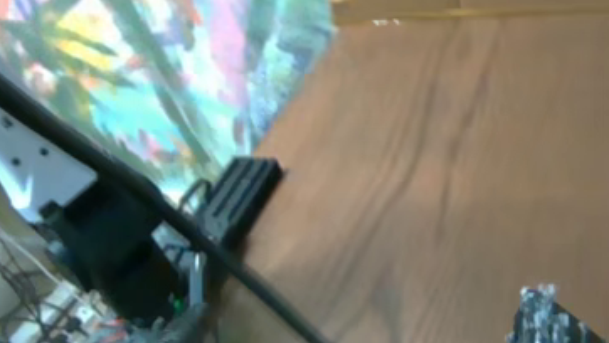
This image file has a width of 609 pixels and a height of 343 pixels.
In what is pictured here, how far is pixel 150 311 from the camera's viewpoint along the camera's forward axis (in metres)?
0.483

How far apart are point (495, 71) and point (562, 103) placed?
0.109 m

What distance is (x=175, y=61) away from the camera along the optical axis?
1164mm

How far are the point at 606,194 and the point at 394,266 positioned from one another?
0.204 metres

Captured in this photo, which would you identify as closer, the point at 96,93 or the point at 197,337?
the point at 197,337

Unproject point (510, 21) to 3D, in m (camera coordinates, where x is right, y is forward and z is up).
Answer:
(0.294, 0.749, 0.214)

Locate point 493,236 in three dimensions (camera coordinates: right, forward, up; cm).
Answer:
(17.1, 48.0, -5.8)

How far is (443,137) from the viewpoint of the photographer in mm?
606

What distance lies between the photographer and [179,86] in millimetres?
1211

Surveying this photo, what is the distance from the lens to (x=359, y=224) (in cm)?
54.4

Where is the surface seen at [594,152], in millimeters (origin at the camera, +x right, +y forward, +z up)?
(288, 515, 19)

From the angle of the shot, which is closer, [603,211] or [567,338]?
[567,338]

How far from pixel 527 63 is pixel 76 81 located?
1.098 meters

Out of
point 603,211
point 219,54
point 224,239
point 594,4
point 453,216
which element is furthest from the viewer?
point 219,54

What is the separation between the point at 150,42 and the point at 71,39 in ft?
0.776

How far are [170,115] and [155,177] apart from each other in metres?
0.274

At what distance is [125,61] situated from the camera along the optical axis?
123.5 centimetres

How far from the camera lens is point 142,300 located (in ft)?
1.563

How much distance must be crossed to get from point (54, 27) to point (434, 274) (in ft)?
3.702

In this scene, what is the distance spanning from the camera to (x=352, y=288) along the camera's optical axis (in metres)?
0.488

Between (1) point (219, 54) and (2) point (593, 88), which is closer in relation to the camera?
(2) point (593, 88)

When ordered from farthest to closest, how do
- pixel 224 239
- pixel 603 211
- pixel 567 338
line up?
pixel 224 239 > pixel 603 211 > pixel 567 338

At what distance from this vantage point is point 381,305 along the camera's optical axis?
46.5 cm
